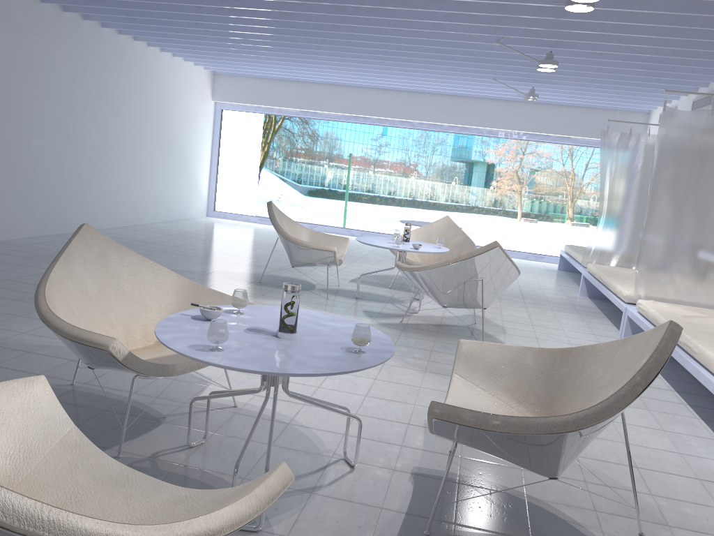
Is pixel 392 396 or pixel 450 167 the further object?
pixel 450 167

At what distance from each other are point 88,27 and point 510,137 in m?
6.21

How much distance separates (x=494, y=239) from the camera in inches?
460

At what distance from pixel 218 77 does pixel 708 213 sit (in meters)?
8.19

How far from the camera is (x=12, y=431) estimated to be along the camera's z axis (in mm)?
1560

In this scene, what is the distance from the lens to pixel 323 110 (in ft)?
33.6

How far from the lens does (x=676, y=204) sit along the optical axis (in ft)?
15.5

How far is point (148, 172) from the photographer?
29.3ft

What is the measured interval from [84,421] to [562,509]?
6.18 ft

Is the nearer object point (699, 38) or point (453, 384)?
point (453, 384)

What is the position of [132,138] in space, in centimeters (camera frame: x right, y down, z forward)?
(-305, -176, 842)

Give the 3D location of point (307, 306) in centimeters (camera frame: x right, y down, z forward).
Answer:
(-40, 31, 500)

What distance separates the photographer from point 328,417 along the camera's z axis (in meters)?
2.83

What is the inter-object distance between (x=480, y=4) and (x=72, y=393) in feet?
13.4

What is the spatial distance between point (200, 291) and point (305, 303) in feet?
7.13

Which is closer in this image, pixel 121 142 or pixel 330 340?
pixel 330 340

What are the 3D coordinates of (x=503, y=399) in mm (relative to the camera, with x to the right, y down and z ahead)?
(572, 514, 2420)

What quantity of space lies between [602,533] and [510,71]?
6114mm

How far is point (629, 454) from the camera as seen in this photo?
2.11m

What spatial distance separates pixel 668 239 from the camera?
4.78 m

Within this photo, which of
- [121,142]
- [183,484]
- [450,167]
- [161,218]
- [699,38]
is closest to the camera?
[183,484]

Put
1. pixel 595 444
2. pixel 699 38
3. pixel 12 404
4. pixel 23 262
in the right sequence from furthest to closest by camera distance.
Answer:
1. pixel 23 262
2. pixel 699 38
3. pixel 595 444
4. pixel 12 404

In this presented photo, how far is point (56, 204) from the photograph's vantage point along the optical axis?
7087mm
